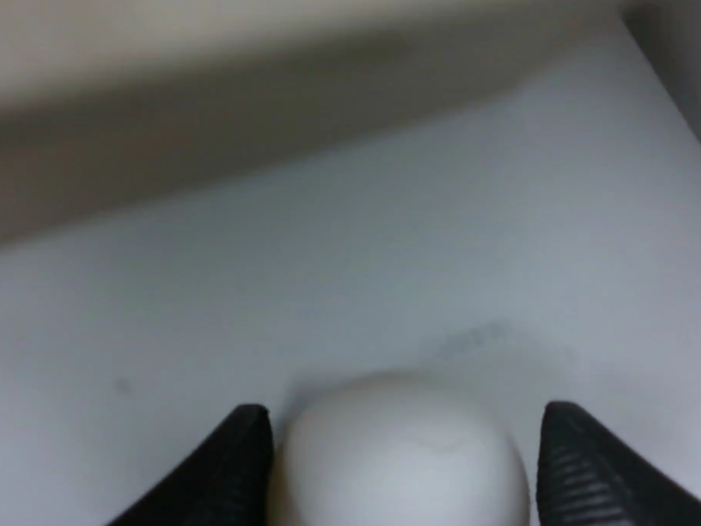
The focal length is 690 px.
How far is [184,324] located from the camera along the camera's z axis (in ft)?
0.425

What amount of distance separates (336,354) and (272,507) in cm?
3.5

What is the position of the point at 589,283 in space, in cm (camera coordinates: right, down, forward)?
(5.0, 0.4, 14.4)

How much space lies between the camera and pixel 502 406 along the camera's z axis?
132 millimetres

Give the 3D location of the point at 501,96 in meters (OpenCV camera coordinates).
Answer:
(0.033, -0.037, 0.153)

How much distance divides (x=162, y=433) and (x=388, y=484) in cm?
4.9

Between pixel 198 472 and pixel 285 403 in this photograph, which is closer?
pixel 198 472

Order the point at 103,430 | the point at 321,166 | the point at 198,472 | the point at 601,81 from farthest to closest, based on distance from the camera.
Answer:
the point at 601,81 > the point at 321,166 > the point at 103,430 > the point at 198,472

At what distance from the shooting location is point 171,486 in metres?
0.090

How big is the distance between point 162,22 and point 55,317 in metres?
0.062

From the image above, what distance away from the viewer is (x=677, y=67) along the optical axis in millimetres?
166

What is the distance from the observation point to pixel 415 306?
0.451ft

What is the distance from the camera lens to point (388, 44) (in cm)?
14.8

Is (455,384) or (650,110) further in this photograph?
(650,110)

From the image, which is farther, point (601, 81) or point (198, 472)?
point (601, 81)

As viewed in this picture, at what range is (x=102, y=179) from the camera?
0.135 m

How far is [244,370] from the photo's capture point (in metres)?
0.128

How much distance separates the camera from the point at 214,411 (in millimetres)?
125

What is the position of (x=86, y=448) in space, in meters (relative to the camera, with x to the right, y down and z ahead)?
(-0.045, 0.032, 0.120)

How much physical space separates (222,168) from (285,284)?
2.6cm

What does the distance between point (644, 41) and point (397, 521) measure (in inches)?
5.40

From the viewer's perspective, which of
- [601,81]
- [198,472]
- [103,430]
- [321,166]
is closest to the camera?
[198,472]

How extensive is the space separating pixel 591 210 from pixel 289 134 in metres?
0.067
